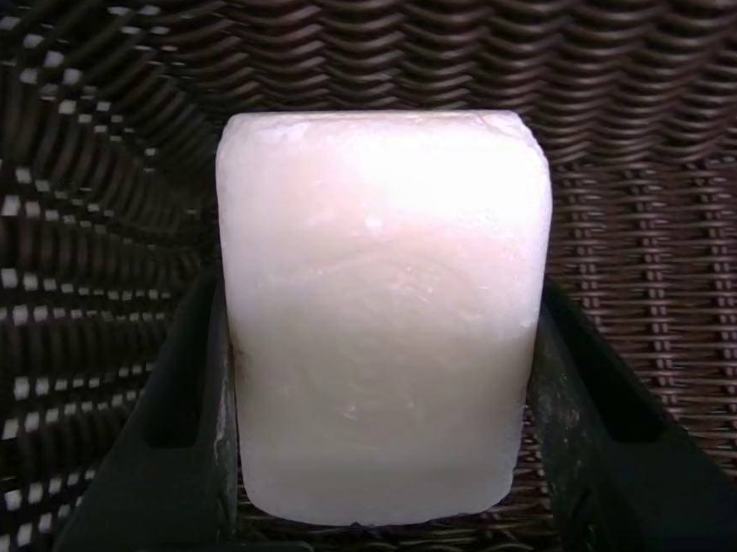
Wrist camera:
Point to the white block.
(378, 313)

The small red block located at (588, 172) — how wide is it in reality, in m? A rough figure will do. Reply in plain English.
I don't see a small red block.

